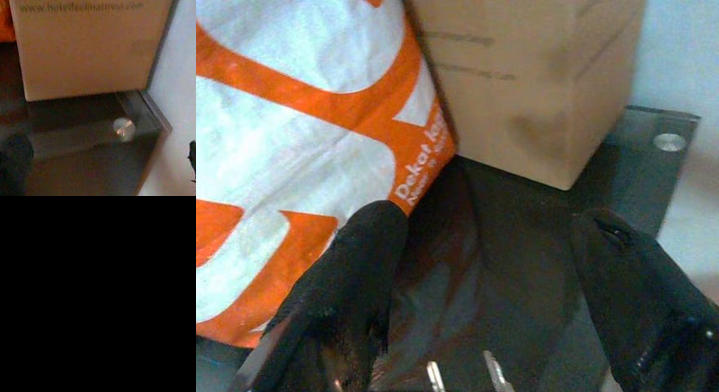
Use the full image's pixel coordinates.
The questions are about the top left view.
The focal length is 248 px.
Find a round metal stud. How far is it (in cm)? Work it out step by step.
Pixel: (123, 127)
Endpoints: (113, 129), (135, 129)
Size in pixels = 135 - 113 = 22 px
Actual size ≈ 2.7 cm
Depth = focal length * actual size / size in pixels = 248 * 2.7 / 22 = 30.4 cm
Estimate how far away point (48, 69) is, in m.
0.29
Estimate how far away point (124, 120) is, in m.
0.32
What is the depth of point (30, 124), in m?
0.30
